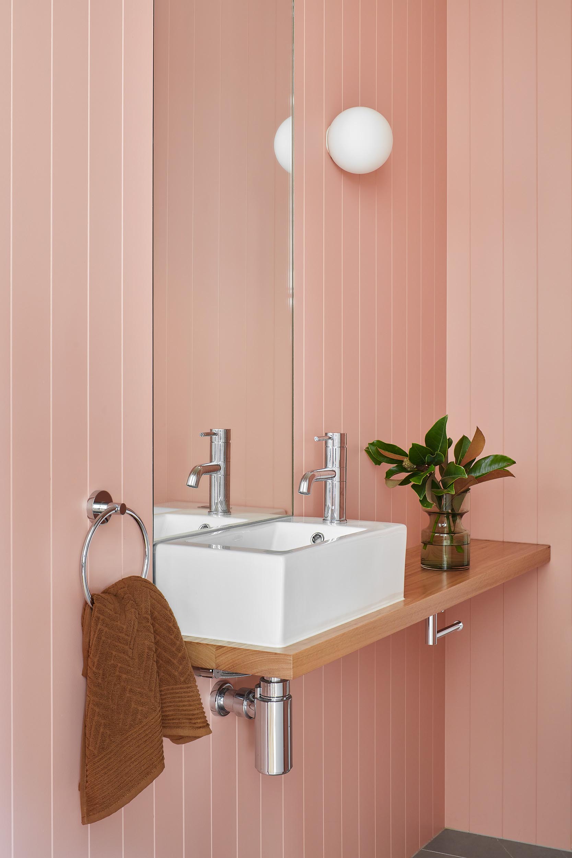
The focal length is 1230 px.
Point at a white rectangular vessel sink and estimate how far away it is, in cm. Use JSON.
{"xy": [280, 578], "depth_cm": 192.3}
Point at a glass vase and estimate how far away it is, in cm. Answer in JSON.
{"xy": [447, 535], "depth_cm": 277.3}
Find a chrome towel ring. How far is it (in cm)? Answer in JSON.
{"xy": [103, 517], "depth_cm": 189.9}
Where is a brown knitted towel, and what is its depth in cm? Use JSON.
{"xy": [133, 694], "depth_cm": 185.9}
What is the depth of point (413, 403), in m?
3.15
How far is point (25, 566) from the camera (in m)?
1.81
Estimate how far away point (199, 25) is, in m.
2.26
